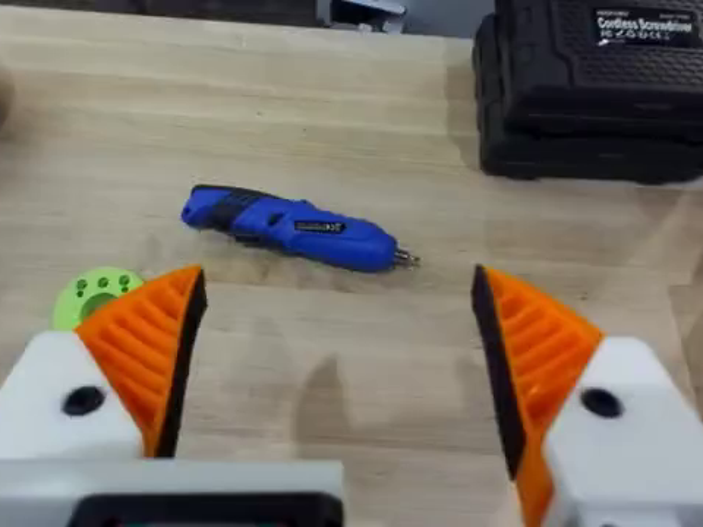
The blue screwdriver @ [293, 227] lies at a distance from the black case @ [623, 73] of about 31.1 cm.
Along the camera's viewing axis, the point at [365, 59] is 60.2 cm out.
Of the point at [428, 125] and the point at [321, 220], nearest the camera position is the point at [321, 220].
